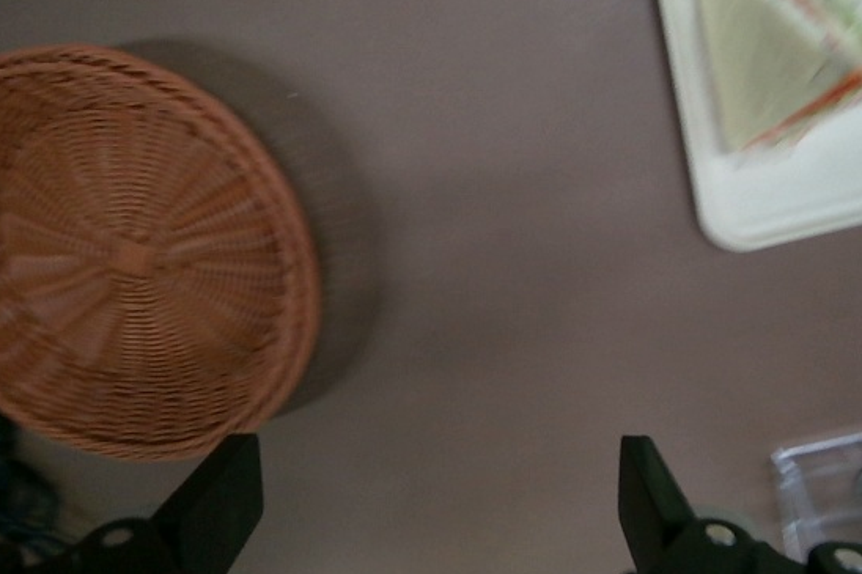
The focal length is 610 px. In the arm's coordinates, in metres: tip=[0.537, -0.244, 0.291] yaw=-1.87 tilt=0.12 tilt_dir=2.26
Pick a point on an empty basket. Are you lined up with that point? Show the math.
Empty basket: pixel (134, 247)
Going straight down, the gripper lands at: (495, 218)
Error right in the picture ≈ -0.265 m
Error up in the picture ≈ -0.018 m
Picture right, in the arm's axes = (cos(yaw), sin(yaw)) = (cos(-1.87), sin(-1.87)) = (-0.295, -0.956)
Picture up, in the arm's axes = (-sin(yaw), cos(yaw)) = (0.956, -0.295)
Move = error right × picture right + error up × picture up = -0.265 × (-0.295, -0.956) + (-0.018) × (0.956, -0.295) = (0.061, 0.259) m
Target = tip + move = (0.537, -0.244) + (0.061, 0.259) = (0.598, 0.015) m
Distance to move = √(0.061² + 0.259²) = 0.266 m
Lined up (within 0.02 m)? 0.266 ≥ 0.02, so no
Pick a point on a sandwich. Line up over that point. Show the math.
Sandwich: pixel (787, 29)
Going straight down, the gripper lands at: (495, 218)
Error right in the picture ≈ 0.158 m
Error up in the picture ≈ 0.119 m
Picture right, in the arm's axes = (cos(yaw), sin(yaw)) = (cos(-1.87), sin(-1.87)) = (-0.295, -0.956)
Picture up, in the arm's axes = (-sin(yaw), cos(yaw)) = (0.956, -0.295)
Move = error right × picture right + error up × picture up = 0.158 × (-0.295, -0.956) + 0.119 × (0.956, -0.295) = (0.067, -0.186) m
Target = tip + move = (0.537, -0.244) + (0.067, -0.186) = (0.604, -0.430) m
Distance to move = √(0.067² + (-0.186)²) = 0.198 m
Lined up before the move (within 0.02 m)? 0.198 ≥ 0.02, so no
